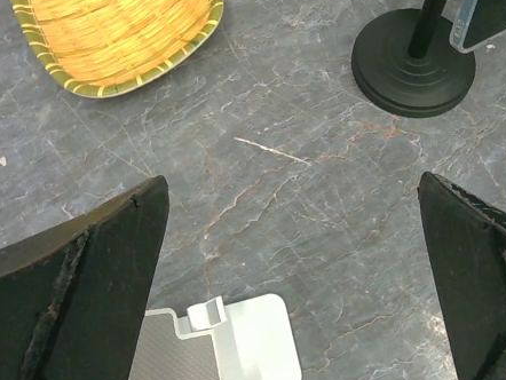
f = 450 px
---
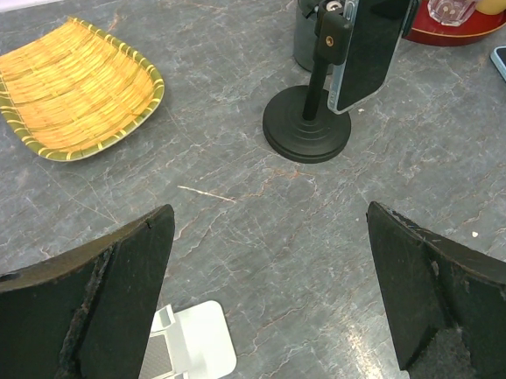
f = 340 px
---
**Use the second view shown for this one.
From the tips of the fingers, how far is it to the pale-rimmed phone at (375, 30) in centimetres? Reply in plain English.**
Around 19.9 cm to the pale-rimmed phone at (375, 30).

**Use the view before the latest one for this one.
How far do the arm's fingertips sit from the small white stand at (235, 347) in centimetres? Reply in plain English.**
It measures 21.3 cm.

